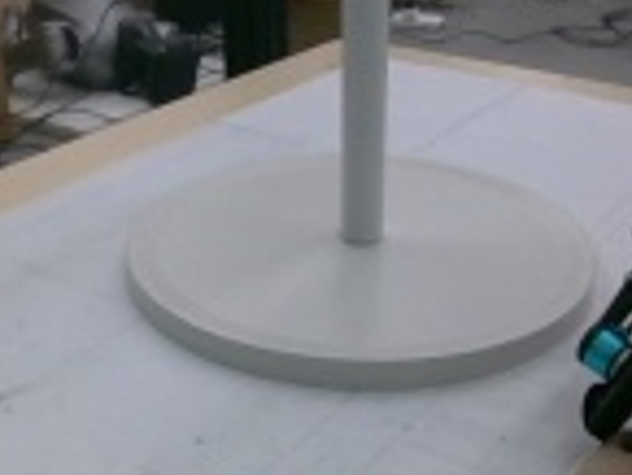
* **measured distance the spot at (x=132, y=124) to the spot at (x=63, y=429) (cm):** 36.3
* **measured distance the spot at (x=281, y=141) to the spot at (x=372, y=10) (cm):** 20.3
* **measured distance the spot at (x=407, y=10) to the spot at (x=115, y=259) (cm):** 312.0
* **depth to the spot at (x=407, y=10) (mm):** 3423
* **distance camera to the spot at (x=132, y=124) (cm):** 65.3
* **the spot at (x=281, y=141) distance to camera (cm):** 58.2
